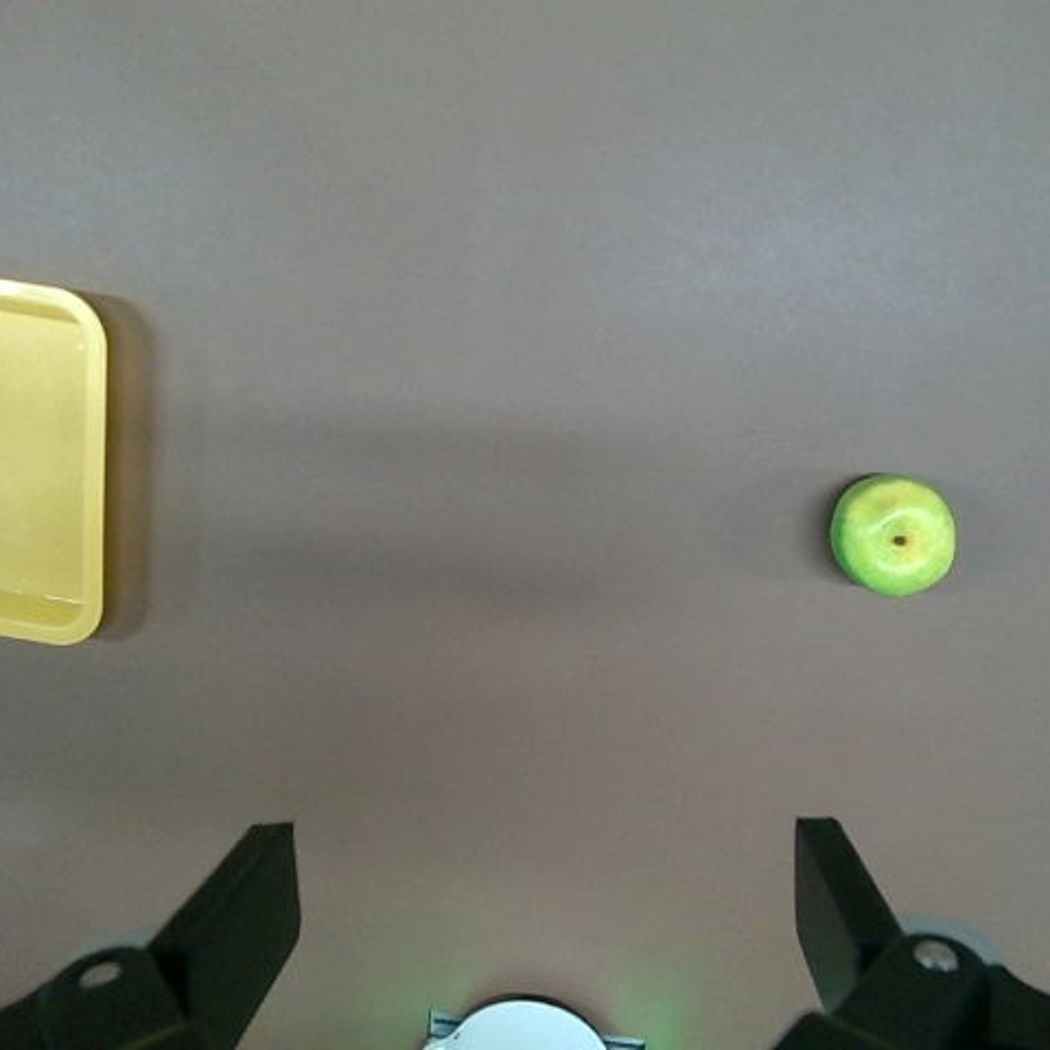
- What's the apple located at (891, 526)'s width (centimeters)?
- approximately 7.9 centimeters
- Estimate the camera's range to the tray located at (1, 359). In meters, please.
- approximately 0.618 meters
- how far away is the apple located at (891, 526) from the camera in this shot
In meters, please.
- approximately 0.546 meters
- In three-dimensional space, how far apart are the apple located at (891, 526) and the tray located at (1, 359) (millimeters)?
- approximately 646 millimeters
